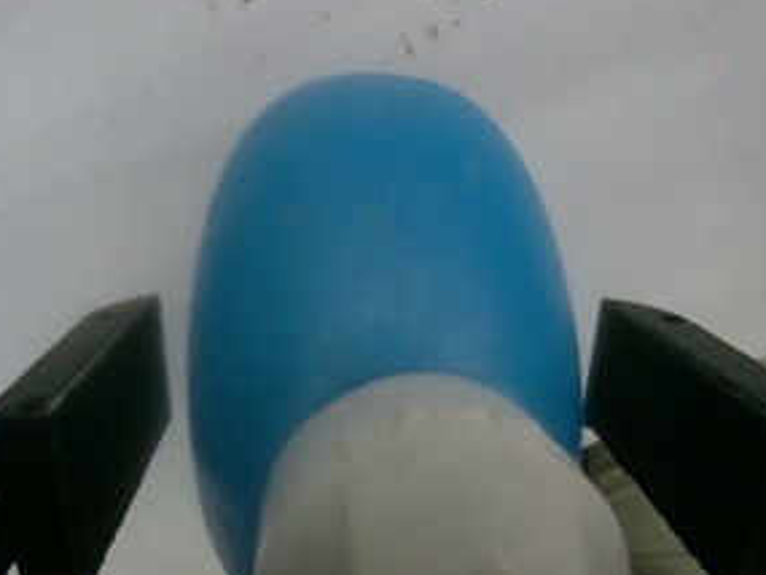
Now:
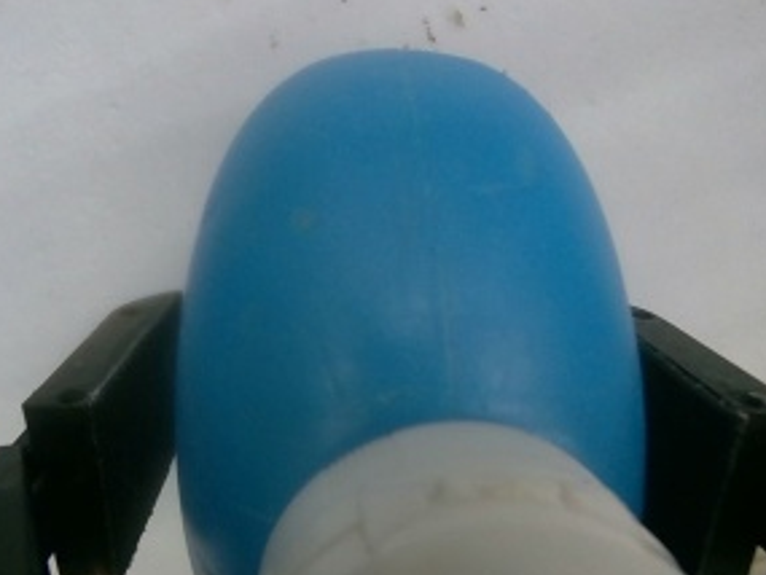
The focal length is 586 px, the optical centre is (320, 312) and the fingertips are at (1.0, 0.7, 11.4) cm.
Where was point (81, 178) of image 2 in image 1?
[82, 189]
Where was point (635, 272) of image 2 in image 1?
[608, 267]
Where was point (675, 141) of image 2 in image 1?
[640, 142]
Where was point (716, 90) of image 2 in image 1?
[676, 94]
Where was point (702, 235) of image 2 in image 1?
[670, 230]
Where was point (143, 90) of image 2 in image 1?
[140, 105]
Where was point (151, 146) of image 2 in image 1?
[149, 157]
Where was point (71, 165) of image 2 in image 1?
[72, 176]
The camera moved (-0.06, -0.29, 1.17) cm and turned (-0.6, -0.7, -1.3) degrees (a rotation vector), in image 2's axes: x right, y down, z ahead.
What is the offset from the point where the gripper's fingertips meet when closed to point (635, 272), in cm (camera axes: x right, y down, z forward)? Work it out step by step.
Match in image 1: (608, 267)
Lens distortion: small
Corrected for the turn = (608, 267) rotated by (0.6, 0.7, 1.3) degrees = (618, 267)
Disparity in x = 618 − 635 = -17 px
Pixels from centre = 618 − 320 = 298 px
Depth = (focal length × move right − pixels from centre × move ahead) ÷ disparity = (586 × (-0.06) − 298 × 1.17) ÷ (-17) = (-35.16 − 348.66) ÷ (-17) = -383.82 ÷ (-17) = 22.6 cm
Right of the camera ≈ 12.3 cm
Down from the camera ≈ -1.5 cm
Offset = (right, down, depth) − fingertips = (12.3, -1.5, 22.6) − (1.0, 0.7, 11.4) = (11.3, -2.2, 11.2) cm
Would closing now pinch that exact spot? no
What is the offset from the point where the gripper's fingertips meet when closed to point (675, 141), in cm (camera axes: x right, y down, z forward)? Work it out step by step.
Match in image 1: (640, 142)
Lens distortion: small
Corrected for the turn = (640, 142) rotated by (0.6, 0.7, 1.3) degrees = (654, 142)
Disparity in x = 654 − 675 = -21 px
Pixels from centre = 654 − 320 = 334 px
Depth = (focal length × move right − pixels from centre × move ahead) ÷ disparity = (586 × (-0.06) − 334 × 1.17) ÷ (-21) = (-35.16 − 390.78) ÷ (-21) = -425.94 ÷ (-21) = 20.3 cm
Right of the camera ≈ 12.5 cm
Down from the camera ≈ -6.0 cm
Offset = (right, down, depth) − fingertips = (12.5, -6.0, 20.3) − (1.0, 0.7, 11.4) = (11.5, -6.7, 8.9) cm
Would closing now pinch that exact spot? no
